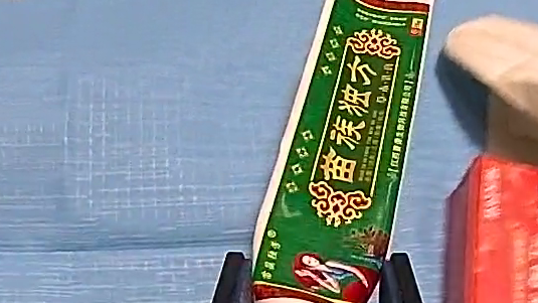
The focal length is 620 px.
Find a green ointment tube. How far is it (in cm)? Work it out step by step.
Location: (345, 156)
Endpoints: (277, 170), (396, 202)
Apparent size = √((396 − 277)² + (202 − 170)²) = 123 px
Real size ≈ 2.6 cm
Depth = focal length × real size ÷ apparent size = 620 × 2.6 ÷ 123 = 13.1 cm
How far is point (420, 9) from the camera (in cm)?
16.0
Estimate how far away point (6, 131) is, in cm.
18.4
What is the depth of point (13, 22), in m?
0.211
